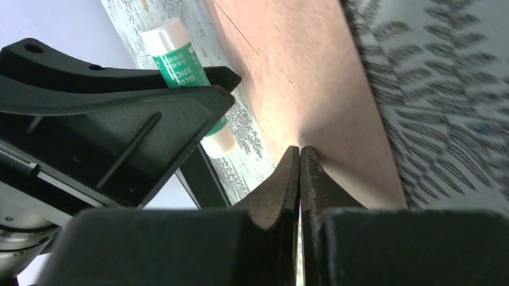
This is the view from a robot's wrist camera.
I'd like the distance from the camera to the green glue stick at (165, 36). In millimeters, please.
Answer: 144 mm
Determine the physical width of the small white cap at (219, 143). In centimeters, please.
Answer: 1.7 cm
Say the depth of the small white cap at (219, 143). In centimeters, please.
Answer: 17.3 cm
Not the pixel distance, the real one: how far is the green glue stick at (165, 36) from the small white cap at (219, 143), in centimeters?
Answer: 6.1 cm
